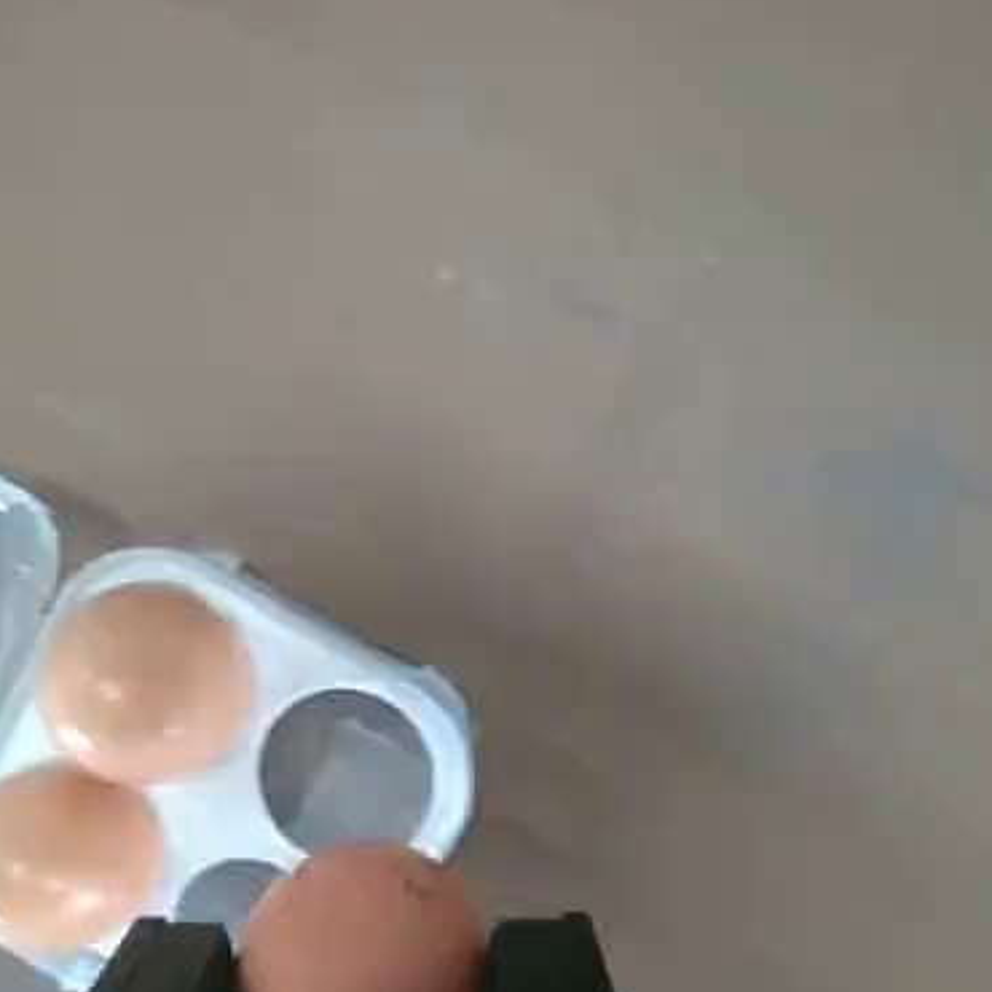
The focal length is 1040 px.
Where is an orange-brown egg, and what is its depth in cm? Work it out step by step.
Position in the image: (148, 668)
Opposite edges: (41, 683), (253, 683)
Size in pixels = 253 - 41 = 212 px
Actual size ≈ 4.3 cm
Distance = focal length * actual size / size in pixels = 1040 * 4.3 / 212 = 21.1 cm
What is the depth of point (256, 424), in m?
0.253
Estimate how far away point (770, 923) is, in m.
0.258
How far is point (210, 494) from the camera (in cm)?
25.6
